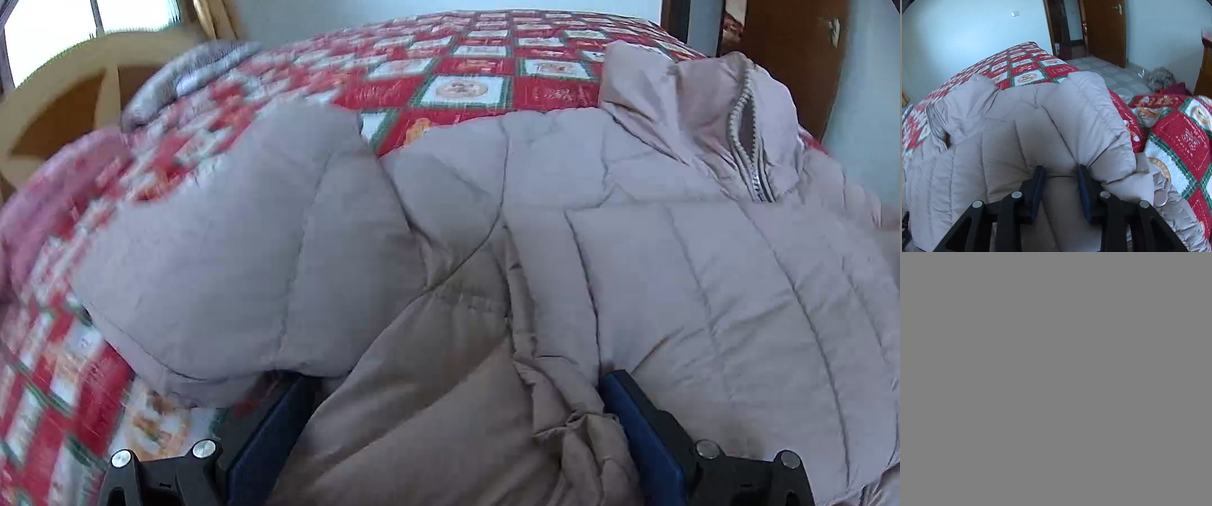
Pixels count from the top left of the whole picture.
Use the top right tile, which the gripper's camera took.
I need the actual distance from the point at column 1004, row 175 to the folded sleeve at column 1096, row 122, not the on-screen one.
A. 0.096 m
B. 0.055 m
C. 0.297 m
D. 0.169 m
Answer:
A
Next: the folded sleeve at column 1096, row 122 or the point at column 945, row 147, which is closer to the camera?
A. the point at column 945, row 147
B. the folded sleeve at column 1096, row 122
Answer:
B
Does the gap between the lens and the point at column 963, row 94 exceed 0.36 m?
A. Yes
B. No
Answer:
B
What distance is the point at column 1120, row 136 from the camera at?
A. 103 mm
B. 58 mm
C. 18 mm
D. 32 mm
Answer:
A
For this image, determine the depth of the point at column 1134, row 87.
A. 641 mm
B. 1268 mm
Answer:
B
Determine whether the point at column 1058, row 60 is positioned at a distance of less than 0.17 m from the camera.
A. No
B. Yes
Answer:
A
